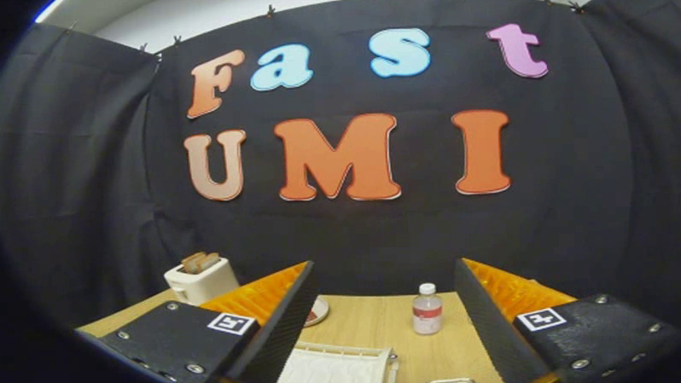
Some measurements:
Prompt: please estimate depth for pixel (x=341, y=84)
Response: 78 cm.

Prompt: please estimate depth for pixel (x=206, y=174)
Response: 89 cm.

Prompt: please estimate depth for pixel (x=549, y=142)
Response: 66 cm.

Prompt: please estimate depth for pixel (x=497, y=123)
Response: 69 cm.

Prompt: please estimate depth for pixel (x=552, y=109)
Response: 65 cm.

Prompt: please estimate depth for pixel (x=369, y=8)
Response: 75 cm.

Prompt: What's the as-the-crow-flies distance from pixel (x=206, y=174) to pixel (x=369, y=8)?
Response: 86 cm.

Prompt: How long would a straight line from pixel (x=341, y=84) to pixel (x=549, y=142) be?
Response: 67 cm.

